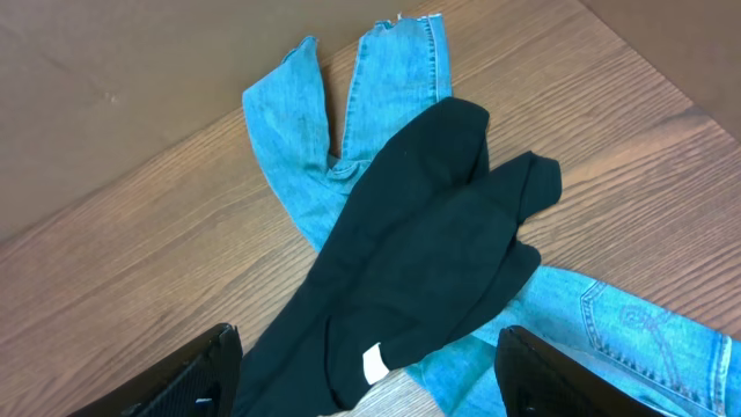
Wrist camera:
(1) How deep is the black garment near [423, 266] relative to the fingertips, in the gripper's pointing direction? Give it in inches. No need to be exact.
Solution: 11 inches.
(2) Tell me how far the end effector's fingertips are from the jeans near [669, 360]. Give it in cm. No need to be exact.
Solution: 43 centimetres.
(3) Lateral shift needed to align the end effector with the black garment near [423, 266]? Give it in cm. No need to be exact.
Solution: Right by 6 centimetres.
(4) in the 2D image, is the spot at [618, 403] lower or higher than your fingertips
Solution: Lower.
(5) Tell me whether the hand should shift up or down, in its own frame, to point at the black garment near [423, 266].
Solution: Down.
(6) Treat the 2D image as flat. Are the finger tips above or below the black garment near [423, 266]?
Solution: Below.
